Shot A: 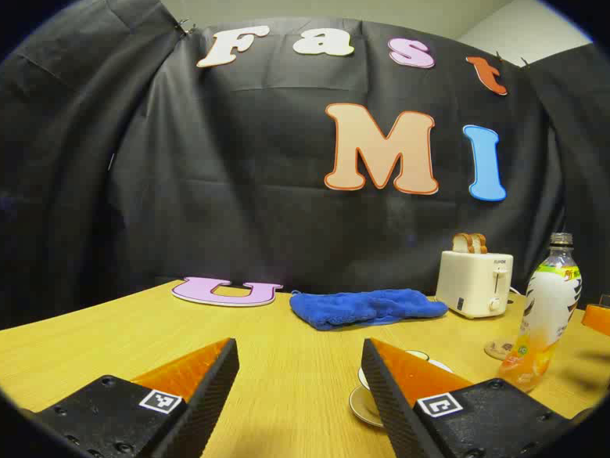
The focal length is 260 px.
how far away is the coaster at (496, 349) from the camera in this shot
It's roughly 9.3 inches from the lens.
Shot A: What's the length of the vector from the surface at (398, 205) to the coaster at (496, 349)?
approx 20.7 inches
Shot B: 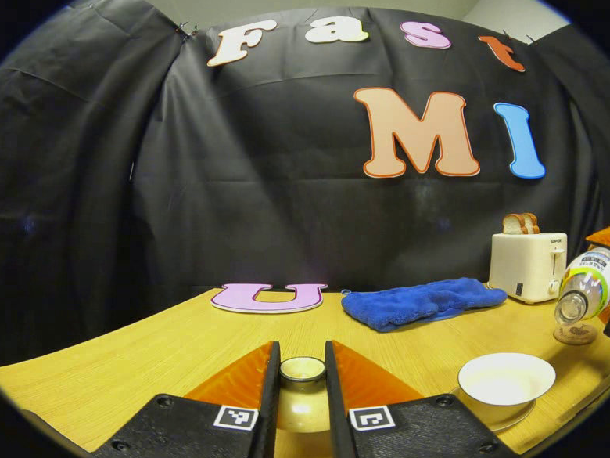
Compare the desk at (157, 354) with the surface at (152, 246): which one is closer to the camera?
The desk at (157, 354) is in front.
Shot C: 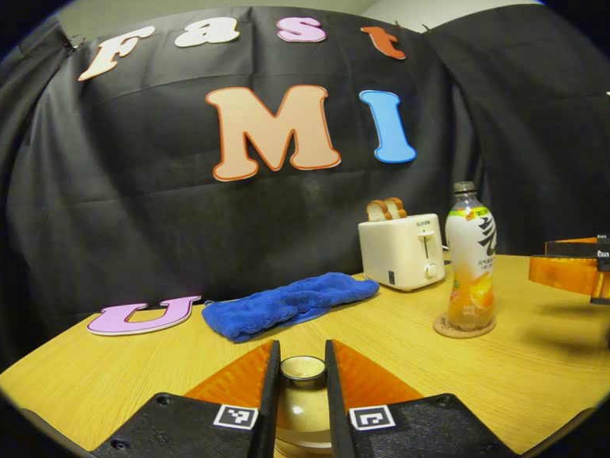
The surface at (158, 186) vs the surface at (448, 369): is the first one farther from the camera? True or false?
True
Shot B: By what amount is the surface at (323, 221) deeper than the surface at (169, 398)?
Estimated 24.2 inches.
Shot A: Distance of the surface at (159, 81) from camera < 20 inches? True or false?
False
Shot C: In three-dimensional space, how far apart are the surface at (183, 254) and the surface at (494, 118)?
Straight line: 46.5 inches.
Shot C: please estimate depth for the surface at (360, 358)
It's roughly 5.0 inches from the lens.
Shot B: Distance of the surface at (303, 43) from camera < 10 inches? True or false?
False
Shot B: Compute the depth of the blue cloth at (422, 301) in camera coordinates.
Estimated at 14.9 inches.
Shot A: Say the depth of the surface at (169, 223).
It's 26.9 inches away.
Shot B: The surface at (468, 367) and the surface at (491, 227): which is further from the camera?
The surface at (491, 227) is the more distant one.
